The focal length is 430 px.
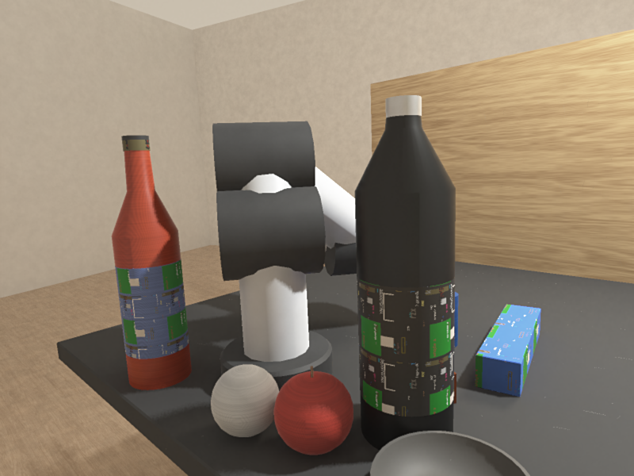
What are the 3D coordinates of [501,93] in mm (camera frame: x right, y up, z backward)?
(422, 332, -975)

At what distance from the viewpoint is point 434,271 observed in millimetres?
350

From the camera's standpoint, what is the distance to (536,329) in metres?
0.586

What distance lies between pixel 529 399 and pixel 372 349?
212 mm

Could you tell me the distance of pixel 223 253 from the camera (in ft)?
1.493

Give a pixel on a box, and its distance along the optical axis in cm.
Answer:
(508,351), 48.7 cm

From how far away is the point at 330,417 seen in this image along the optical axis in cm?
36.0

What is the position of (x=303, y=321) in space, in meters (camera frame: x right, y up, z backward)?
(-0.017, -0.100, -0.510)

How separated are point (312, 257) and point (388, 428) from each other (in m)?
0.191

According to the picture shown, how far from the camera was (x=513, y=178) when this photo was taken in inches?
38.72

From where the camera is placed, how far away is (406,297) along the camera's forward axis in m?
0.351

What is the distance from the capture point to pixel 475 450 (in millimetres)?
351

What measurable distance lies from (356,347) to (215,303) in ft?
1.147

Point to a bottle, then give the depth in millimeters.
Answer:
(149, 278), 493 millimeters

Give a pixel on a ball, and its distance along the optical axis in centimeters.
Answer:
(244,401), 38.7 centimeters

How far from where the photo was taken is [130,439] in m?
1.437

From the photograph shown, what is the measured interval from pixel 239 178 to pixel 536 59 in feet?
2.538

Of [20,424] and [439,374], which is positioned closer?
[439,374]

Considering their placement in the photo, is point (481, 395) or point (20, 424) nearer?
point (481, 395)

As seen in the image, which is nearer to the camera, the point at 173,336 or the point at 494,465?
the point at 494,465
